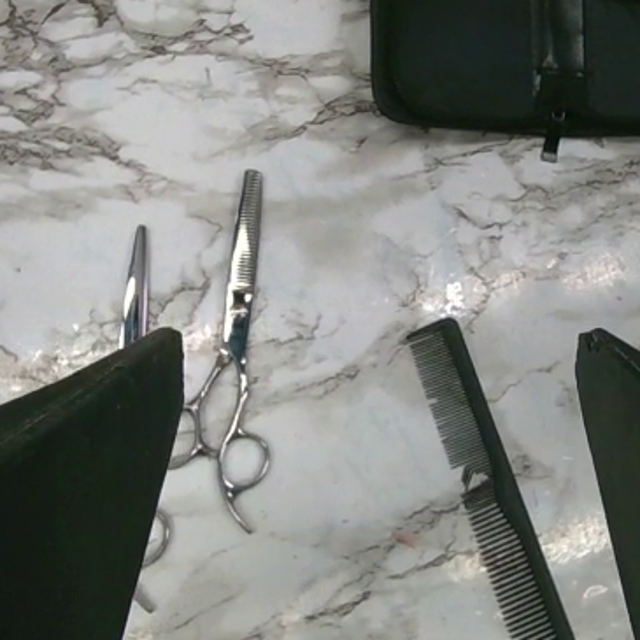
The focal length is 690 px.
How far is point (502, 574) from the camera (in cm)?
32.2
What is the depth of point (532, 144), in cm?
37.3
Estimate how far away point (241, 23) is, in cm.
35.8
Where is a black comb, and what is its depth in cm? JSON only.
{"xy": [512, 556], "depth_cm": 32.5}
